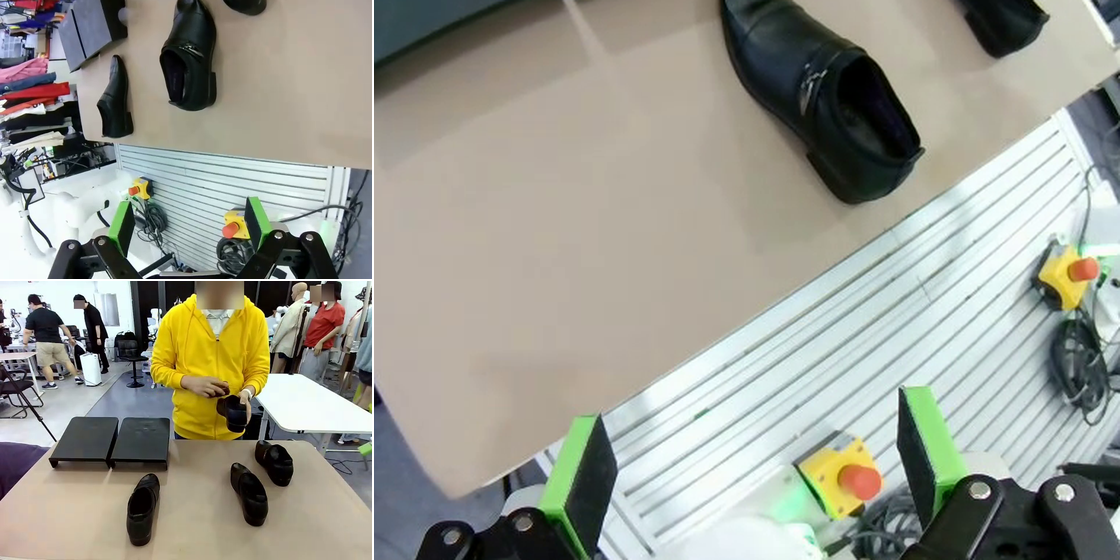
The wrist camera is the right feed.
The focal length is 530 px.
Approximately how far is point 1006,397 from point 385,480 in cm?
139.4

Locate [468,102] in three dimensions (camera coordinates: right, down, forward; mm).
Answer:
(-251, -157, 411)

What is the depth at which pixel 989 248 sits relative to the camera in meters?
0.757

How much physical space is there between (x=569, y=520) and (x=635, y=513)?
50.1 centimetres

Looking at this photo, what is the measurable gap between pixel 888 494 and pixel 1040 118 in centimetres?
56.1

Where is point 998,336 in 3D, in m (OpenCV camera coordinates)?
(0.383, 0.090, 0.745)

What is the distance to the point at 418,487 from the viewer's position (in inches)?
42.63

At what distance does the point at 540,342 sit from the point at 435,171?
6.90 inches

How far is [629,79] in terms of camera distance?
0.464m

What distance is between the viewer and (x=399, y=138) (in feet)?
1.270

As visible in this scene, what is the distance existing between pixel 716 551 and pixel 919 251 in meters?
0.469

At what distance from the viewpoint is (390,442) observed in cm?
107.3

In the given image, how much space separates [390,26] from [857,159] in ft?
1.380

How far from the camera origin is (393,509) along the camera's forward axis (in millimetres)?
1050

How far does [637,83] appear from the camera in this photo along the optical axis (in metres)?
0.466

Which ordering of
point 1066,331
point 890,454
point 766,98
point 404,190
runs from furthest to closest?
point 1066,331, point 890,454, point 766,98, point 404,190

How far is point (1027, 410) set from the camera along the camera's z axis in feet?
2.467

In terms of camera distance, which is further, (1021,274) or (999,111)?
(1021,274)

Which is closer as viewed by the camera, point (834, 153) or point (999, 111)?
point (834, 153)

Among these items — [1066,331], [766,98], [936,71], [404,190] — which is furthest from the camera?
[1066,331]

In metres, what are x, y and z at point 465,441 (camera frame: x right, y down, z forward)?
(-0.232, 0.134, 0.381)

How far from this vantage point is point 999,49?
609 millimetres
